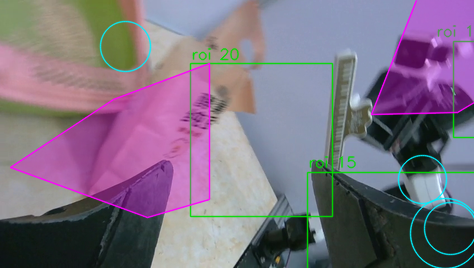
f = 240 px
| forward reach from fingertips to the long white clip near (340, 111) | 9.2 centimetres |
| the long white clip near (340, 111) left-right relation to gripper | Right |
